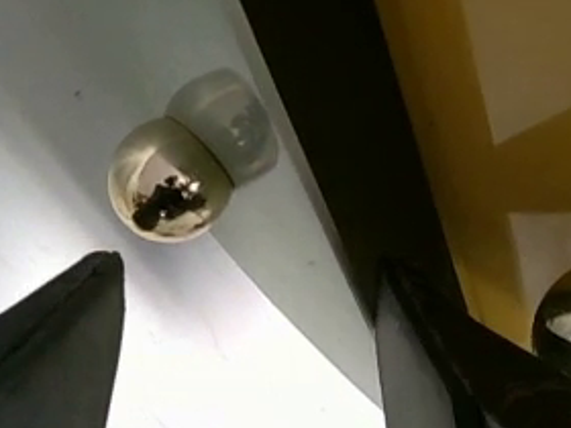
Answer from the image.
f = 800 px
<question>Depth to the surface at column 335, row 70, please. No need to be exact. Spell it out.</question>
<answer>ten centimetres</answer>
<question>Which has the larger distance to the camera, the surface at column 423, row 259 or the surface at column 135, row 331?</question>
<answer>the surface at column 135, row 331</answer>
<question>I want to know how far the surface at column 17, row 318 is from the surface at column 66, row 155. No need to be exact. Spell it out.</question>
<answer>ten centimetres</answer>
<question>Which one is closer up, the surface at column 388, row 388 or the surface at column 66, row 155?</question>
<answer>the surface at column 388, row 388</answer>
<question>Is the surface at column 80, row 92 in excess of 50 centimetres from the lens? Return a boolean.</question>
<answer>false</answer>
